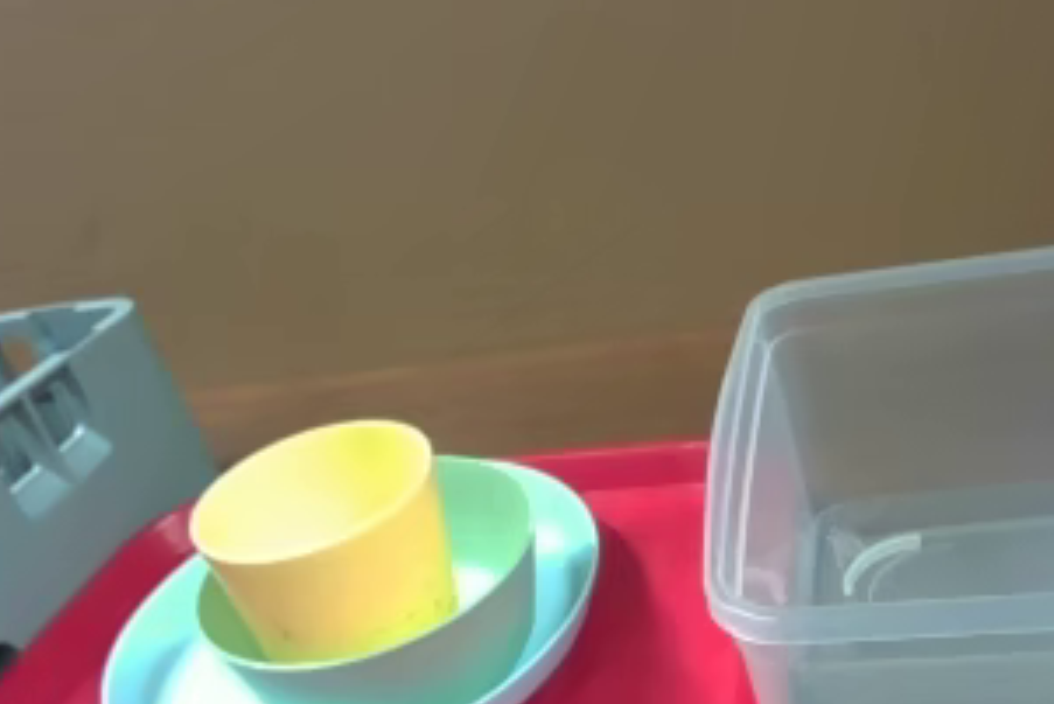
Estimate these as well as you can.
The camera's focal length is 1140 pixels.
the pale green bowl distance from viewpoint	13.6 in
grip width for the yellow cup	2.6 in
